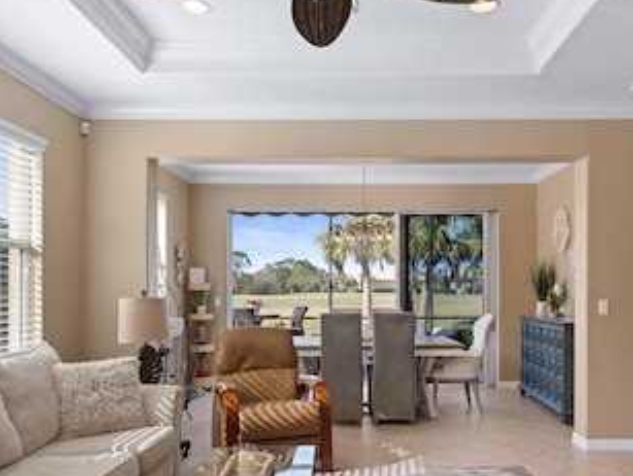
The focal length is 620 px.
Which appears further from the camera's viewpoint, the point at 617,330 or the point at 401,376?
the point at 401,376

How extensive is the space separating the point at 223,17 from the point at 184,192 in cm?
444

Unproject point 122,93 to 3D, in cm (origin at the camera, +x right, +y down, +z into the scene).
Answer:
(-142, -105, 479)

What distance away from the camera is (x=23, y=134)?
4.16m

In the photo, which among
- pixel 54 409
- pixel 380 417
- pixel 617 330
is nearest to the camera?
pixel 54 409

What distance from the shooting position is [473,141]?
487cm

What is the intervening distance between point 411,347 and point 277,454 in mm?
2709

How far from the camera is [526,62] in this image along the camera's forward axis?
4207 mm

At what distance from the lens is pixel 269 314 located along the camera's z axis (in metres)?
8.61

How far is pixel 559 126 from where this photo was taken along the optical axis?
15.7 ft

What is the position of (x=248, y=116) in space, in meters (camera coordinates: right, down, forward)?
(-0.52, -0.94, 4.99)

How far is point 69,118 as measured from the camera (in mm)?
4868

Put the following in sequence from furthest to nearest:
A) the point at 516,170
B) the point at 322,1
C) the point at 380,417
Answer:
1. the point at 516,170
2. the point at 380,417
3. the point at 322,1

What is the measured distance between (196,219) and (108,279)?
3.49 m

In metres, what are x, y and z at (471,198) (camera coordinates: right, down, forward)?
(2.07, -0.50, 8.07)

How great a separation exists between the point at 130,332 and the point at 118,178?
1.37 meters

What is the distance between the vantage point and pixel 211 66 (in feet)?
14.3

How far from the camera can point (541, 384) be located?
6390mm

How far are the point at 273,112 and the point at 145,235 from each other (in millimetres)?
1403

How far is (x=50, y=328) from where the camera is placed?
4504 mm

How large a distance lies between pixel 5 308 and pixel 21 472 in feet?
4.74

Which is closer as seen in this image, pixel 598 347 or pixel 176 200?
pixel 598 347

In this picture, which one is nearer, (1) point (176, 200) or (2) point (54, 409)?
(2) point (54, 409)
